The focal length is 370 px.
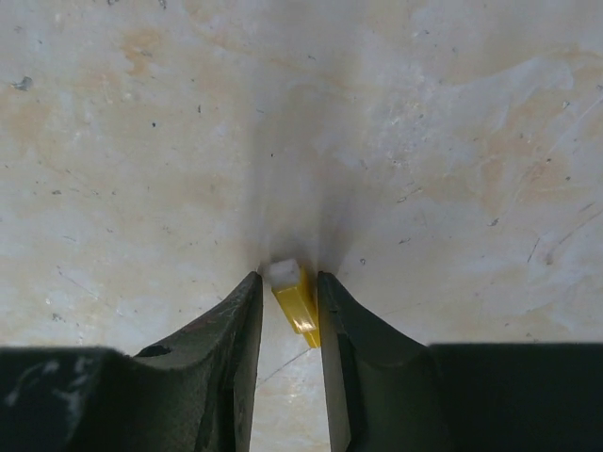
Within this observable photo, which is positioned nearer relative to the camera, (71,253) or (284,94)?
(284,94)

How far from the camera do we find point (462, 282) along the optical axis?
15.0 cm

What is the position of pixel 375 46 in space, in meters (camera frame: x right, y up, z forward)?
(0.022, 0.054, 0.108)

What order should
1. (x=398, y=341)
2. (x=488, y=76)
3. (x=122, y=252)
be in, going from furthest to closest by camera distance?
1. (x=122, y=252)
2. (x=488, y=76)
3. (x=398, y=341)

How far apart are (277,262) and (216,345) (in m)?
0.071

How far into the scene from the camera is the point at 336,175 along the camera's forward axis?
0.422 feet

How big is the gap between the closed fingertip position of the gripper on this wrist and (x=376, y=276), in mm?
34

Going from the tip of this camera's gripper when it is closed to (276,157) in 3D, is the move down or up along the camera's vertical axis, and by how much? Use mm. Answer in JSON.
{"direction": "up", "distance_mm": 44}

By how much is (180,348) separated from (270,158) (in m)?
0.072

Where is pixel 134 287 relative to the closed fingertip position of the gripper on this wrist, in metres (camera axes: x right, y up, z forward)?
(-0.067, -0.005, 0.006)

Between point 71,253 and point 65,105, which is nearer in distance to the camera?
point 65,105

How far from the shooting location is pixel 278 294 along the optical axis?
0.142 m

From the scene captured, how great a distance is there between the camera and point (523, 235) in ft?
0.454

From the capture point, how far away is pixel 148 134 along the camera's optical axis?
0.123 meters

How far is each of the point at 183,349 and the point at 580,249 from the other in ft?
0.487

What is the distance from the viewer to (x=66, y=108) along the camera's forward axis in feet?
0.392

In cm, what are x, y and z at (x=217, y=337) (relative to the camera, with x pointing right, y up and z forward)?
(-1.9, -2.4, 8.2)

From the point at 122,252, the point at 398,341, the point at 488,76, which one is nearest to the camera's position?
the point at 398,341

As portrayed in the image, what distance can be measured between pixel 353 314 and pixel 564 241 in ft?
0.321

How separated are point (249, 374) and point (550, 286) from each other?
0.128 m

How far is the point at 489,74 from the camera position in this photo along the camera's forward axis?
0.111 m

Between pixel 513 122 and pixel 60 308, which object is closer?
pixel 513 122

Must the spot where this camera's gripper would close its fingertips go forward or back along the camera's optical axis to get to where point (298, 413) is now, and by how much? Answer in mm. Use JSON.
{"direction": "forward", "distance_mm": 45}

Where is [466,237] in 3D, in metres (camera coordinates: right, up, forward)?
(0.063, -0.003, 0.139)

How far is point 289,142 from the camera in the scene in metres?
0.123

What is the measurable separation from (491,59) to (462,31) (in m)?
0.013

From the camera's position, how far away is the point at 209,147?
4.91 inches
